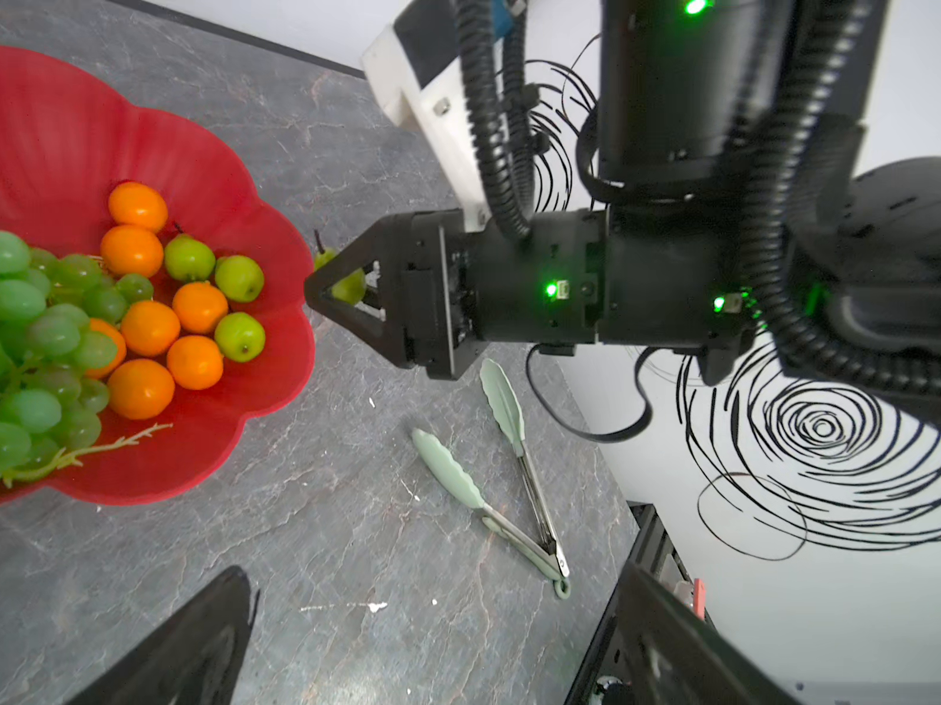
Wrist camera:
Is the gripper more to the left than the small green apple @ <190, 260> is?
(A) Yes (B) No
B

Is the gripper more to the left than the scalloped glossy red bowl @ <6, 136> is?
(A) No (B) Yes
A

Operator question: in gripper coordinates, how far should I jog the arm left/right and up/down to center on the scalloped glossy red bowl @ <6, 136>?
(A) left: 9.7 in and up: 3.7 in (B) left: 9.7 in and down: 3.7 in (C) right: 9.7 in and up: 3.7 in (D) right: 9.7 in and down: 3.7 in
A

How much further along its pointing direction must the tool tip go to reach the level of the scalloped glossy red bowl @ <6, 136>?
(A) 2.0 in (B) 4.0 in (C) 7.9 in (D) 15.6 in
C

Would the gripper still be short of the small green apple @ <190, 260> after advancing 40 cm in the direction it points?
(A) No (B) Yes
A

